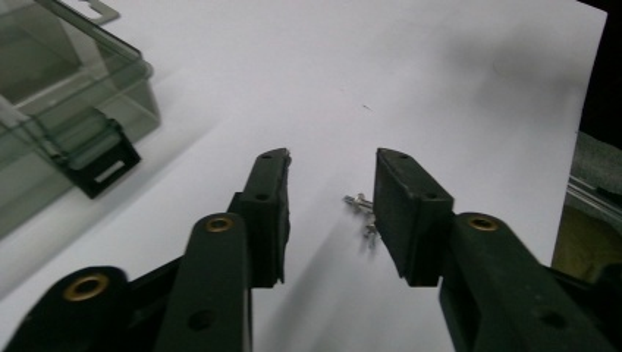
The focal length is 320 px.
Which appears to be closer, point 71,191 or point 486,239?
point 486,239

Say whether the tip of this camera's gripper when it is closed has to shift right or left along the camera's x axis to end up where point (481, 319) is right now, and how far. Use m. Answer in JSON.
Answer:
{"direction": "right", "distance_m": 0.022}

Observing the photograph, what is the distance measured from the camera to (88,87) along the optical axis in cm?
11.9

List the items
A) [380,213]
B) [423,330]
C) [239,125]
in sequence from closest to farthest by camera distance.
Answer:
[380,213] → [423,330] → [239,125]

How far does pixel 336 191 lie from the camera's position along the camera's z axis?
15.9 centimetres

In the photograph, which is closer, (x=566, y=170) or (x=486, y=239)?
(x=486, y=239)

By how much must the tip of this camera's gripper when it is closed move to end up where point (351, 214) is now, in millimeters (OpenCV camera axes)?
(10, 11, 39)

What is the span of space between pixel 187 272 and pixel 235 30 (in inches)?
7.98

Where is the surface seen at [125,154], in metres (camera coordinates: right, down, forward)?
(-0.083, -0.010, 0.141)

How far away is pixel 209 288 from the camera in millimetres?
56

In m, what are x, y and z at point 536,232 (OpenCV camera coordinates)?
(0.116, 0.029, 0.162)

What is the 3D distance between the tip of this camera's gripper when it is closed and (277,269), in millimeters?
38

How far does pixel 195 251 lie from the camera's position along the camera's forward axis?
6.6 centimetres

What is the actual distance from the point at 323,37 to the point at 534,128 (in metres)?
0.16

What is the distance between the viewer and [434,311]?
13.2 cm

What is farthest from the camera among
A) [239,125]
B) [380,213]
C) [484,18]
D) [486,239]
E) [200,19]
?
[484,18]

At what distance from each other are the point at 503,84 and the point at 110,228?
26.1 cm

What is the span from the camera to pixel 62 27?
0.16m

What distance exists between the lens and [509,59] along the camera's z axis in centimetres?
25.0

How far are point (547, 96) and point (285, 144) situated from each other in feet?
0.66

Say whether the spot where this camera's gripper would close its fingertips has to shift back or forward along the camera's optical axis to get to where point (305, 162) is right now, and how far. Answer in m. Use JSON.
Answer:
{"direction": "forward", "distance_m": 0.053}

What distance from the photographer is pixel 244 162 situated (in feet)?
0.53

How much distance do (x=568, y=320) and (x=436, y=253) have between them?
0.03 m

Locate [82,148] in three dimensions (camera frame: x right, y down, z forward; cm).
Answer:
(-8.8, -1.1, 12.1)

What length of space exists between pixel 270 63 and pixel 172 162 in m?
0.09

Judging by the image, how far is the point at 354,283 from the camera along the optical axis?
5.29 inches

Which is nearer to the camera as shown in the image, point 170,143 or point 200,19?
point 170,143
